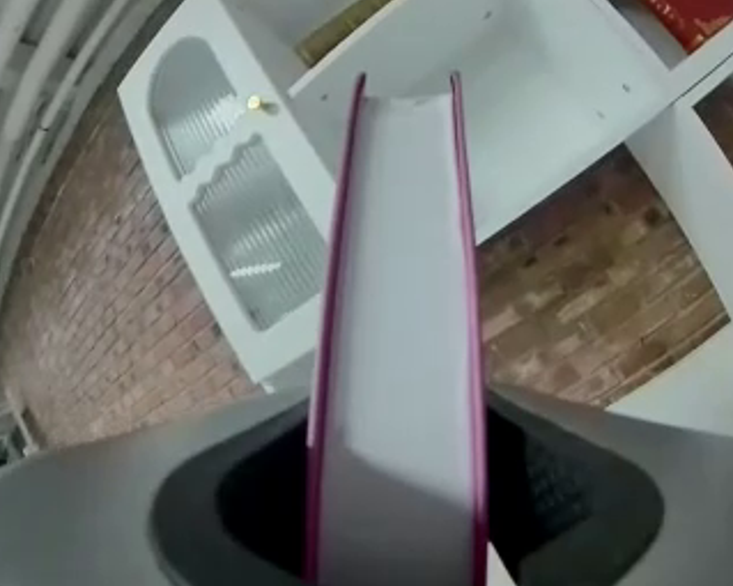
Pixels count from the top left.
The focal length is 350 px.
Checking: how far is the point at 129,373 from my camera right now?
122.7 centimeters
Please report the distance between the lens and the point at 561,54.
41.6 centimeters
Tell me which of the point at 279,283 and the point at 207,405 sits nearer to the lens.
The point at 279,283
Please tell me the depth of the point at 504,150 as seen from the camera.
56.5 centimeters
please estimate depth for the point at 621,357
63.4 centimeters
